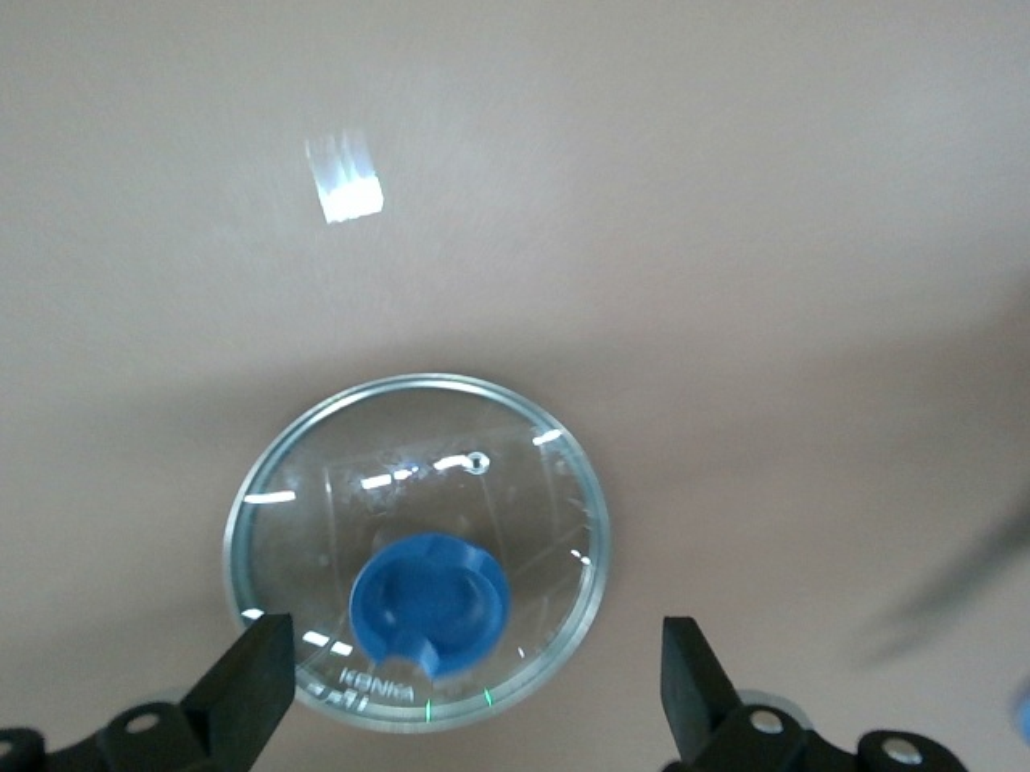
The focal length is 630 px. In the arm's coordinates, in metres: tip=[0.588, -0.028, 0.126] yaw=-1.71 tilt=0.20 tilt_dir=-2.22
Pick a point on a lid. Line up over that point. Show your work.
Lid: at (419, 549)
Going straight down, the gripper lands at: (448, 476)
Gap right in the picture ≈ -0.015 m
Gap up in the picture ≈ -0.016 m
Picture right, in the arm's axes = (cos(yaw), sin(yaw)) = (cos(-1.71), sin(-1.71)) = (-0.139, -0.990)
Picture up, in the arm's axes = (-sin(yaw), cos(yaw)) = (0.990, -0.139)
Move = gap right × picture right + gap up × picture up = -0.015 × (-0.139, -0.990) + (-0.016) × (0.990, -0.139) = (-0.014, 0.017) m
New position = tip + move = (0.588, -0.028) + (-0.014, 0.017) = (0.574, -0.011) m
Length of the move = √((-0.014)² + 0.017²) = 0.022 m
Already lined up (within 0.02 m)? 0.022 ≥ 0.02, so no
